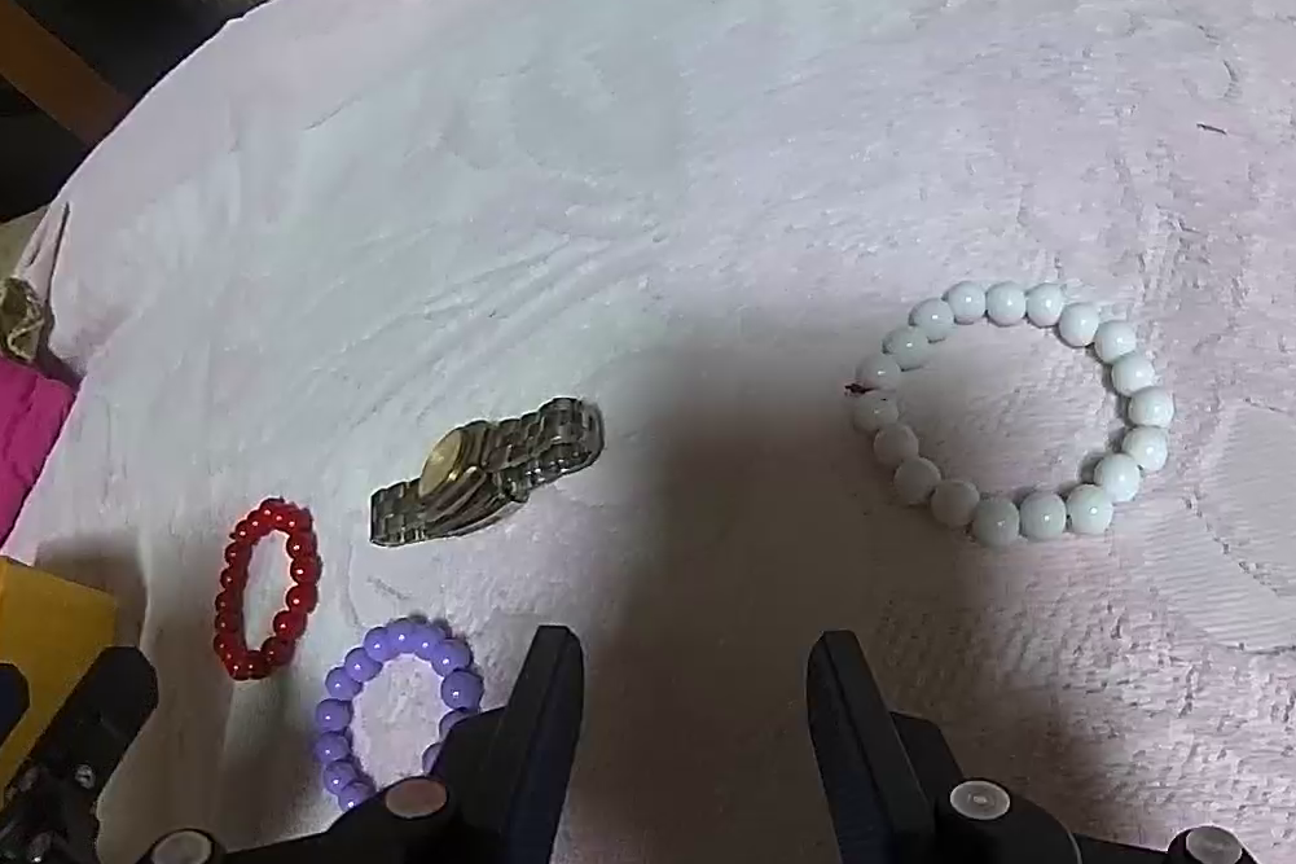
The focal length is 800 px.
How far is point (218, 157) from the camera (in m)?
0.489
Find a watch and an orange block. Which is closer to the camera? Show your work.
Watch: pixel (482, 470), depth ≈ 19.4 cm
Orange block: pixel (73, 628), depth ≈ 26.1 cm
Compare the depths: 19.4 < 26.1
Closer: watch
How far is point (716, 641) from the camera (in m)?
0.161
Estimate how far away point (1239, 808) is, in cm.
10.1
